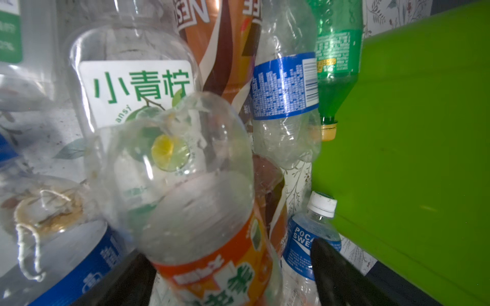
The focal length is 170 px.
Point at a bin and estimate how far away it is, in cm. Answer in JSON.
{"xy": [424, 132], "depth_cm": 13.4}
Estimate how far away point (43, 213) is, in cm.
10.9
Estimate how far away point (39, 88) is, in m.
0.101
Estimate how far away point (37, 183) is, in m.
0.107
